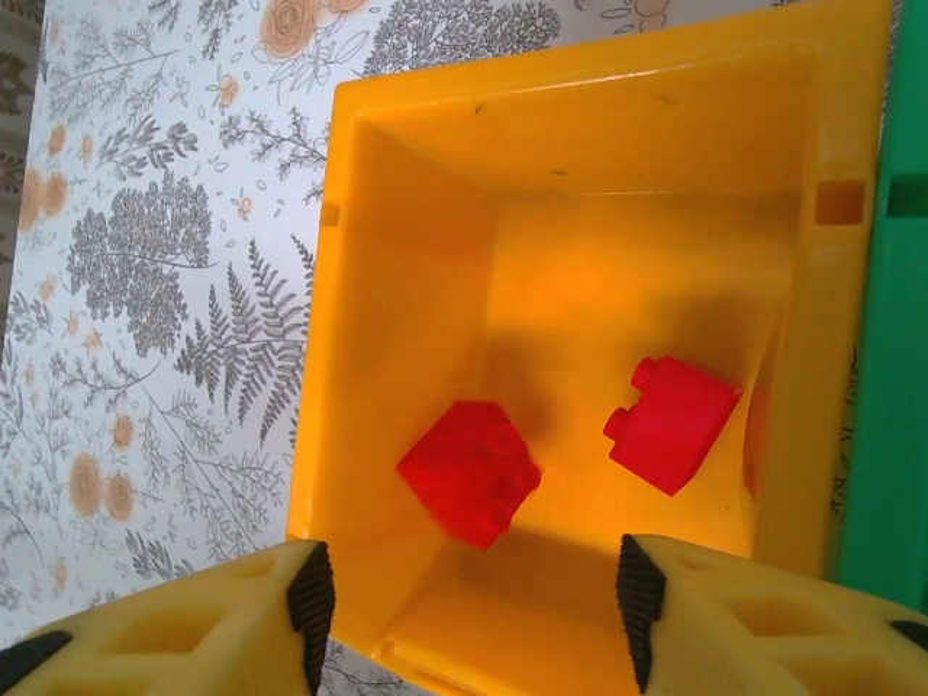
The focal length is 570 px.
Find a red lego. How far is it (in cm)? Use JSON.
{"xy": [471, 471], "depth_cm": 16.5}
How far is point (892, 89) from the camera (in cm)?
8.8
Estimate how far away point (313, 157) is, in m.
0.262
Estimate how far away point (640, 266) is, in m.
0.181
